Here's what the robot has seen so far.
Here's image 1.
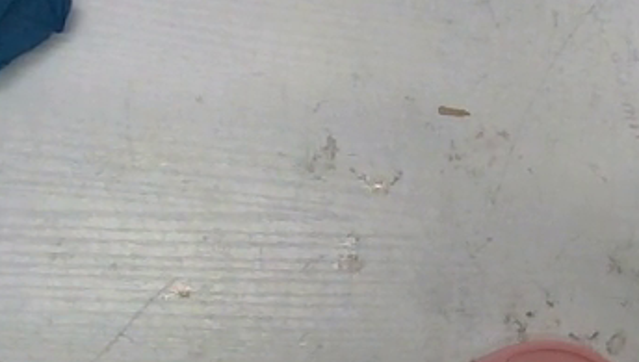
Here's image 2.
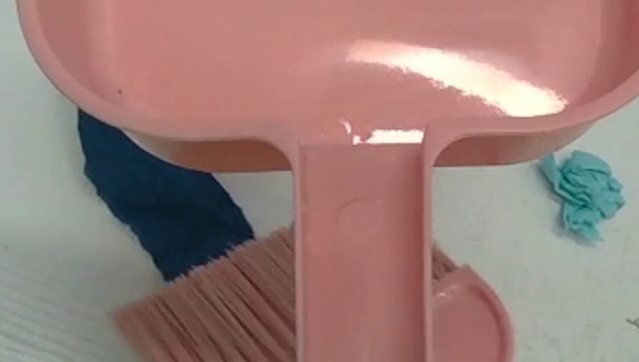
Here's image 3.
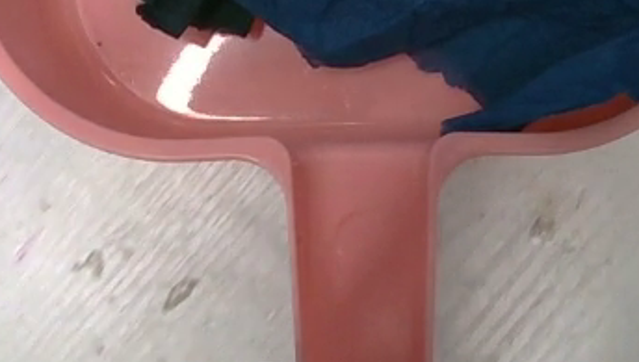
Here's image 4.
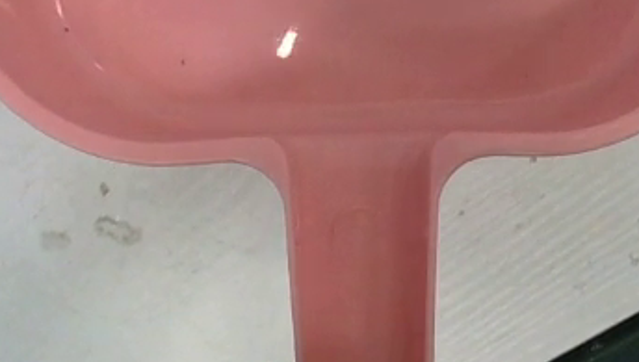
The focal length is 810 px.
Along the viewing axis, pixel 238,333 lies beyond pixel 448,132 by 9.5 centimetres.
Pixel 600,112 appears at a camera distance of 13.8 centimetres.
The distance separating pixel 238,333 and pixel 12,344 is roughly 6.3 centimetres.
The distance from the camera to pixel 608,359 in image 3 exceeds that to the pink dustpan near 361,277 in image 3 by 7.3 centimetres.
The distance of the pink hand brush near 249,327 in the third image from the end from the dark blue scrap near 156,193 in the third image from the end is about 11.2 centimetres.
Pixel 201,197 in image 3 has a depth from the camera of 21.2 centimetres.
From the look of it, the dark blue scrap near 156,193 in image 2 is 37.2 centimetres from the camera.
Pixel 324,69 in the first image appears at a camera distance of 31.7 centimetres.
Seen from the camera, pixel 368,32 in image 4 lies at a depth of 14.7 centimetres.
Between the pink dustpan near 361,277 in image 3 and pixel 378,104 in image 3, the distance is 4.6 centimetres.
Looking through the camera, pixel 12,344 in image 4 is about 23.0 centimetres away.
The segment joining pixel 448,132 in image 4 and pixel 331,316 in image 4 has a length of 3.6 centimetres.
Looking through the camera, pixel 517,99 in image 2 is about 17.3 centimetres away.
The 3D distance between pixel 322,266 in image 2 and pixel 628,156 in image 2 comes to 36.0 centimetres.
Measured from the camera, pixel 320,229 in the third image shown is 13.2 centimetres away.
